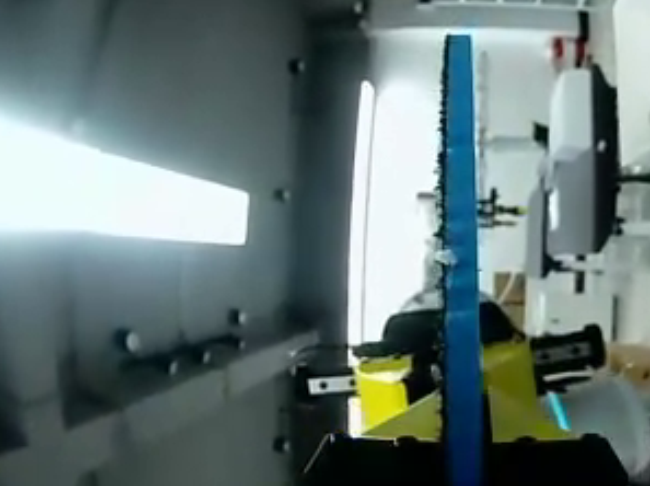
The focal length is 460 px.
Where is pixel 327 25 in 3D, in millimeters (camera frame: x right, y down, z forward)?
(-100, -2559, 5125)

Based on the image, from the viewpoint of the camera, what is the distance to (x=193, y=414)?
10.115 ft

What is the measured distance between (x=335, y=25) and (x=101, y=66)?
3.33m

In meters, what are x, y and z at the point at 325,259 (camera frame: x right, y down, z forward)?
(-0.003, 0.180, 5.161)

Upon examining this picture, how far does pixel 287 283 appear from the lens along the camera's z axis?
17.066ft

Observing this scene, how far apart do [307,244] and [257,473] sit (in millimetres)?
2563

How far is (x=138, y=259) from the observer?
305.5 centimetres

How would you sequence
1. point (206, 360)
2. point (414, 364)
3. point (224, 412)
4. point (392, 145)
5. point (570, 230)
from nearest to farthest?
point (414, 364), point (570, 230), point (206, 360), point (224, 412), point (392, 145)

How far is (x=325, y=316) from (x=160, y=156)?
2696 millimetres

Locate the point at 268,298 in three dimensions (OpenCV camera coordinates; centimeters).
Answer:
(-60.9, 57.3, 481.8)

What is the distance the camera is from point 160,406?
9.076 feet

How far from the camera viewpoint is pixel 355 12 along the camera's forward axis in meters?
4.99

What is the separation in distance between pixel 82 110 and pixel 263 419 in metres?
3.45

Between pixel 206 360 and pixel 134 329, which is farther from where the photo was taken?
pixel 206 360

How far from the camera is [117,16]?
253.7 cm

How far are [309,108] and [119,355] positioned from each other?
3.49 metres

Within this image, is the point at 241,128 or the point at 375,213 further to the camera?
the point at 375,213

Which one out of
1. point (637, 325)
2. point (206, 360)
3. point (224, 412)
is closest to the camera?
point (637, 325)

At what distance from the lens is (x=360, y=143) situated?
5021 millimetres

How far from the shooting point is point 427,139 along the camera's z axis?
4.85 m

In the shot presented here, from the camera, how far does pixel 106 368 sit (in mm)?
2710

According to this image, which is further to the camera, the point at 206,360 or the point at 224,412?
the point at 224,412

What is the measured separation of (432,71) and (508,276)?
96.52 inches
